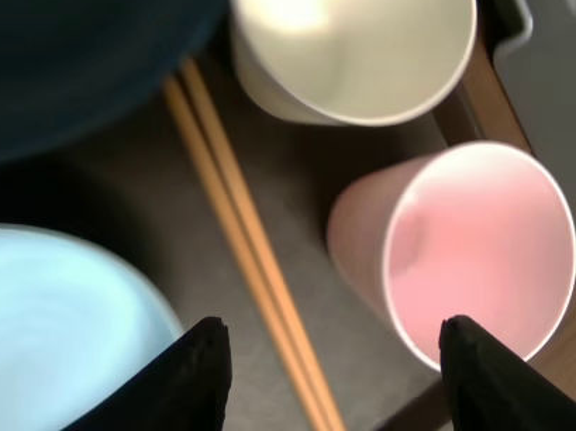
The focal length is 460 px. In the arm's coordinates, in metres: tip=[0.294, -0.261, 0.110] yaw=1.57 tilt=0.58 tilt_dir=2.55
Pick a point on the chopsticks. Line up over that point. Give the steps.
Chopsticks: at (247, 247)
Spot straight below the gripper: (240, 258)
Error right in the picture: about 0.003 m
Error up in the picture: about 0.005 m
Picture right, in the arm's axes = (cos(yaw), sin(yaw)) = (cos(1.57), sin(1.57)) = (0.001, 1.000)
Picture up, in the arm's axes = (-sin(yaw), cos(yaw)) = (-1.000, 0.001)
Move = error right * picture right + error up * picture up = 0.003 * (0.001, 1.000) + 0.005 * (-1.000, 0.001) = (-0.005, 0.003) m
New position = tip + move = (0.294, -0.261) + (-0.005, 0.003) = (0.289, -0.258) m
Distance to move = sqrt((-0.005)^2 + 0.003^2) = 0.006 m
Lined up before the move (within 0.02 m)? 0.006 < 0.02, so yes
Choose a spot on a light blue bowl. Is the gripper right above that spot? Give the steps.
Light blue bowl: at (4, 333)
Spot straight below the gripper: (240, 258)
Error right in the picture: about -0.088 m
Error up in the picture: about -0.025 m
Picture right, in the arm's axes = (cos(yaw), sin(yaw)) = (cos(1.57), sin(1.57)) = (0.001, 1.000)
Picture up, in the arm's axes = (-sin(yaw), cos(yaw)) = (-1.000, 0.001)
Move = error right * picture right + error up * picture up = -0.088 * (0.001, 1.000) + (-0.025) * (-1.000, 0.001) = (0.025, -0.088) m
New position = tip + move = (0.294, -0.261) + (0.025, -0.088) = (0.319, -0.349) m
Distance to move = sqrt(0.025^2 + (-0.088)^2) = 0.091 m
Lined up (within 0.02 m)? 0.091 >= 0.02, so no
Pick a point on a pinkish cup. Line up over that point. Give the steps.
Pinkish cup: at (476, 251)
Spot straight below the gripper: (240, 258)
Error right in the picture: about 0.091 m
Error up in the picture: about 0.005 m
Picture right, in the arm's axes = (cos(yaw), sin(yaw)) = (cos(1.57), sin(1.57)) = (0.001, 1.000)
Picture up, in the arm's axes = (-sin(yaw), cos(yaw)) = (-1.000, 0.001)
Move = error right * picture right + error up * picture up = 0.091 * (0.001, 1.000) + 0.005 * (-1.000, 0.001) = (-0.005, 0.091) m
New position = tip + move = (0.294, -0.261) + (-0.005, 0.091) = (0.289, -0.170) m
Distance to move = sqrt((-0.005)^2 + 0.091^2) = 0.091 m
Lined up before the move (within 0.02 m)? 0.091 >= 0.02, so no
